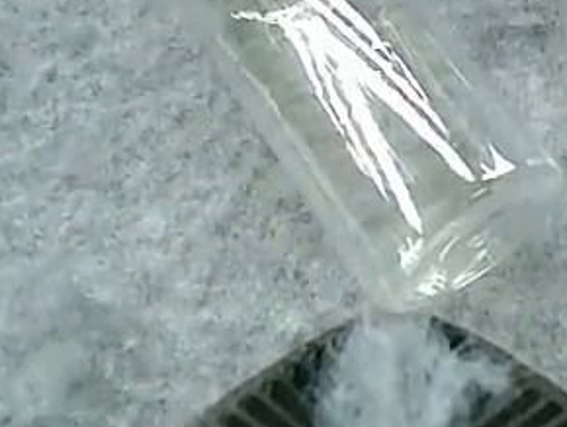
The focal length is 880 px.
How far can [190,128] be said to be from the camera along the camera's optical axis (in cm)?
20.3

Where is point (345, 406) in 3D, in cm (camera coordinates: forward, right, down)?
(11.7, 0.8, 2.5)

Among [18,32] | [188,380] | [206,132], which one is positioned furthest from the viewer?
[18,32]

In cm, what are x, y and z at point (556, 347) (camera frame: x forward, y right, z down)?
(16.8, 5.3, 2.6)

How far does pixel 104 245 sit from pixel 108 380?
0.03m

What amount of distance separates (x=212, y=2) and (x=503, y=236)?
8.7cm

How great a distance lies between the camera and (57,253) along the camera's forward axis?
19.7 centimetres

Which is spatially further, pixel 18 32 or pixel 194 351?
pixel 18 32

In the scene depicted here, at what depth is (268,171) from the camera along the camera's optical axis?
7.66 inches

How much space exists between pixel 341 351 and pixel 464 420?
23 mm

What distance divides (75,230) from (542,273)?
0.326 ft

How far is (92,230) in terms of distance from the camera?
0.20 meters

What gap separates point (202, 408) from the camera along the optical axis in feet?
0.58

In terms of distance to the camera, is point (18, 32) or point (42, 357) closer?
point (42, 357)

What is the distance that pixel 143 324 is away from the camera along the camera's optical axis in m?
0.19

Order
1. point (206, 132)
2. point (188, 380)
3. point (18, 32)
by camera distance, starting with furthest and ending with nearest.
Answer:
point (18, 32)
point (206, 132)
point (188, 380)

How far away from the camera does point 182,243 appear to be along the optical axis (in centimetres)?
19.2

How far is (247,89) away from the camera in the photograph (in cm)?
20.3

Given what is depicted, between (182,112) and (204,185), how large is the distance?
0.02 meters

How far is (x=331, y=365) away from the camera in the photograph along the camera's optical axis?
0.12 meters

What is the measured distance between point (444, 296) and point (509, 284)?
0.01 meters

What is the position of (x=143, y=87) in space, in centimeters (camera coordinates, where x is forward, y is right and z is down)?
(20.9, -3.1, -2.9)

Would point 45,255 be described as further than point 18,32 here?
No
